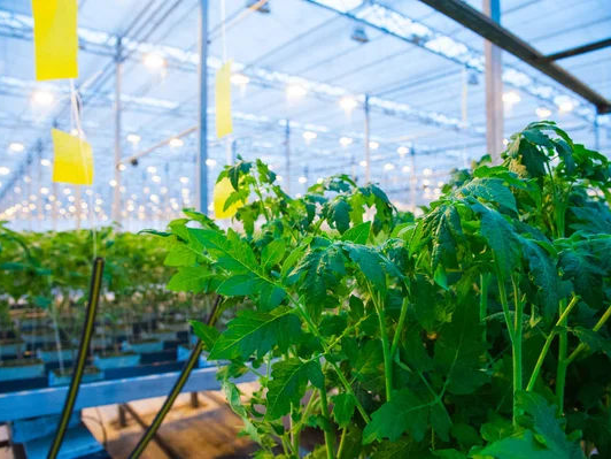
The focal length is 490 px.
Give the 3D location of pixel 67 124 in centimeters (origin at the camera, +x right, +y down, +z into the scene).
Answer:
(-495, -217, 1017)

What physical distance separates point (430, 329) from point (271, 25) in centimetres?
523

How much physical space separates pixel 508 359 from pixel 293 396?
325mm

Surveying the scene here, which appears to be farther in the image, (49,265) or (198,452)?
(49,265)

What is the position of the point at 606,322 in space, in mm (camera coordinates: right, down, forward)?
(552, 170, 883)

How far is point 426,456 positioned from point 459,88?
7.60 metres

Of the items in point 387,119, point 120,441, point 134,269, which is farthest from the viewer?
point 387,119

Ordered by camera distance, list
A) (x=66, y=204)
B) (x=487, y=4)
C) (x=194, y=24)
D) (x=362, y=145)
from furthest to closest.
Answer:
(x=66, y=204) > (x=362, y=145) > (x=194, y=24) > (x=487, y=4)

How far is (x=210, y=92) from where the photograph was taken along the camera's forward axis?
21.4 ft

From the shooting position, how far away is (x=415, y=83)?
24.7 ft

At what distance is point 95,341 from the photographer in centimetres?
254

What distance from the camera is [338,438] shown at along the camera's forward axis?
1.47 metres

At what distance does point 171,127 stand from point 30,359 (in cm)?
1004

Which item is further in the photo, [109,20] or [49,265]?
[109,20]

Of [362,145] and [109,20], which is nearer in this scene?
[109,20]

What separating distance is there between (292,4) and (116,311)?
11.1 feet

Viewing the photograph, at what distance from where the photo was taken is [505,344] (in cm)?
83

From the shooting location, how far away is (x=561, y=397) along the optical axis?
62 centimetres

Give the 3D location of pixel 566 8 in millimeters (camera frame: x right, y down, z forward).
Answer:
(935, -789, 1728)

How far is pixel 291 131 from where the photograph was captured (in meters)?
11.8

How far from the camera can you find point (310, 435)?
1549 mm

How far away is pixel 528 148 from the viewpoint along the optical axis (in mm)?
650

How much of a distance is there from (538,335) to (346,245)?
1.15ft
